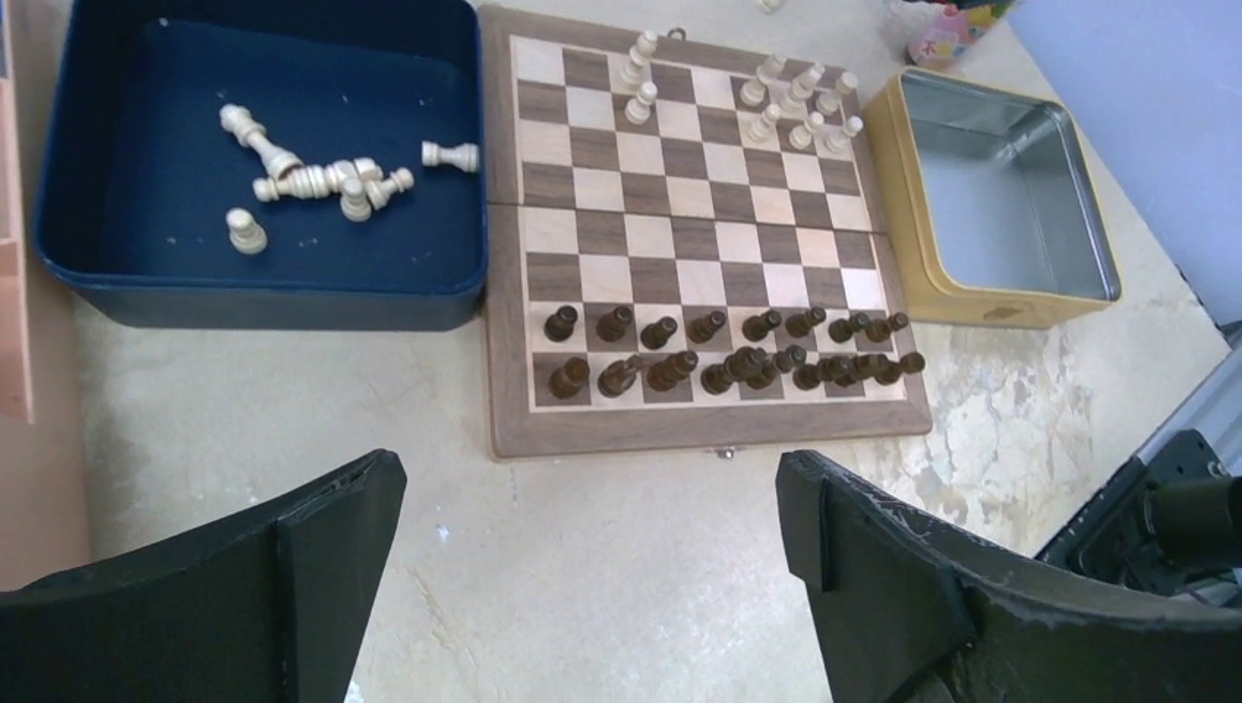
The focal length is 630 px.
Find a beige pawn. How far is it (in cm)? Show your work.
Location: (381, 189)
Endpoints: (368, 197), (413, 179)
Size in pixels = √((413 − 368)² + (197 − 179)²) = 48 px
Physical size ≈ 2.7 cm
Depth = focal length × physical size ÷ size in pixels = 630 × 2.7 ÷ 48 = 35.4 cm
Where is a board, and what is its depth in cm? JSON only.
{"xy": [665, 218], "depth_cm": 39.4}
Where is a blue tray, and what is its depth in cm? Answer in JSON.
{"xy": [350, 73], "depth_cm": 37.8}
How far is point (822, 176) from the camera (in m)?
0.448
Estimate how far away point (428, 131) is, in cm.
38.4
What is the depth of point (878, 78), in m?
0.538
